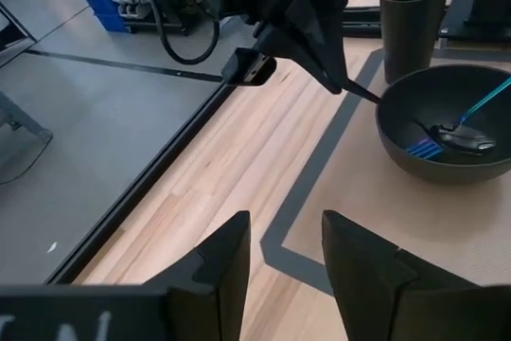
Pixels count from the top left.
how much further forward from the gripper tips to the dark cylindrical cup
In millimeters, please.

304

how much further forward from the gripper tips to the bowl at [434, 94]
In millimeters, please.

279

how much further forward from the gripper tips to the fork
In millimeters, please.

249

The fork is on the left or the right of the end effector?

right

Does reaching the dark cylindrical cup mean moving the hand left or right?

right

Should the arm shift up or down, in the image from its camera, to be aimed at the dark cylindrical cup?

up

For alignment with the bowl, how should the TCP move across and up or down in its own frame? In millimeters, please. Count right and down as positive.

+198, -20

